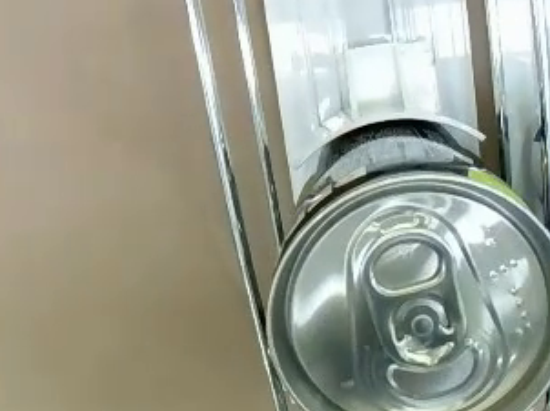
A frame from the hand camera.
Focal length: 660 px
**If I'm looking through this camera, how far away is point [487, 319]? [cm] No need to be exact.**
10 cm or so.

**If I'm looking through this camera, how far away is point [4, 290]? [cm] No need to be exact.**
26 cm or so.

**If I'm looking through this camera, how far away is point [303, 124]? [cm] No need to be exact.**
22 cm or so.

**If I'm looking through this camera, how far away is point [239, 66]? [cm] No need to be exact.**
22 cm or so.

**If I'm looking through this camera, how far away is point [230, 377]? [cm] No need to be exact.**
26 cm or so.

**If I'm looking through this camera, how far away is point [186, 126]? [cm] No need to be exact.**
23 cm or so.

